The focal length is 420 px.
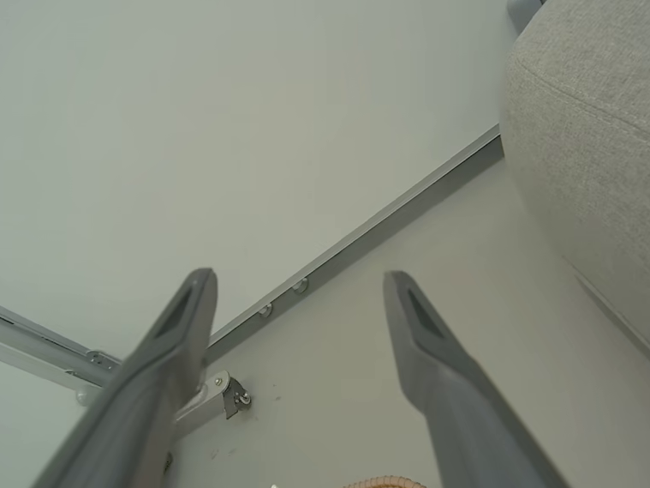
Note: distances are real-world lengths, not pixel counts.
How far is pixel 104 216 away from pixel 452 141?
568 millimetres

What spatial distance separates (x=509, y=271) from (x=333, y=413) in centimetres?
33.8

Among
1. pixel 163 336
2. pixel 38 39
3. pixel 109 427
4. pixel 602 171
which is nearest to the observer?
pixel 109 427

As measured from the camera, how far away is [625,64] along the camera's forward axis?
0.820 feet

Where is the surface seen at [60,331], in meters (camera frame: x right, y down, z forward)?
(-0.521, 0.173, 0.778)

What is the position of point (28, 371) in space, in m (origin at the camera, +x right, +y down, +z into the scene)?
(-0.503, 0.218, 0.663)

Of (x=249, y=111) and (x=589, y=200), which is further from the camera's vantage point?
(x=249, y=111)

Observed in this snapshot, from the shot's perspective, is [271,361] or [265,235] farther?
[271,361]

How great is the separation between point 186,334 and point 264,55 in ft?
1.777

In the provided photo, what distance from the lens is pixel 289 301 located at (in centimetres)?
89.6

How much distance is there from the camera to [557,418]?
475 mm

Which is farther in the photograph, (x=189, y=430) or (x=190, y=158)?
(x=189, y=430)

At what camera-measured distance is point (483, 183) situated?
2.410 feet

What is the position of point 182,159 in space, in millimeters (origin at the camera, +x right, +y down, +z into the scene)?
(-214, -127, 617)

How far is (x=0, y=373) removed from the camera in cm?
62.4

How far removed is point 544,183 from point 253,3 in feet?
1.312

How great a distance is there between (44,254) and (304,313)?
48.3 centimetres

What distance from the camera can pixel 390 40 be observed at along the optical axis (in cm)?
57.3

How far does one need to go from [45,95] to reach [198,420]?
67.1 cm

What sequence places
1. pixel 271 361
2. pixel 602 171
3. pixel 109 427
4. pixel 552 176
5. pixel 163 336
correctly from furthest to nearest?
pixel 271 361, pixel 552 176, pixel 602 171, pixel 163 336, pixel 109 427

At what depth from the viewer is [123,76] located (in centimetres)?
53.2

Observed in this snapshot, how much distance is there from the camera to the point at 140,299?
2.516 feet

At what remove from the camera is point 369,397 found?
2.092 feet
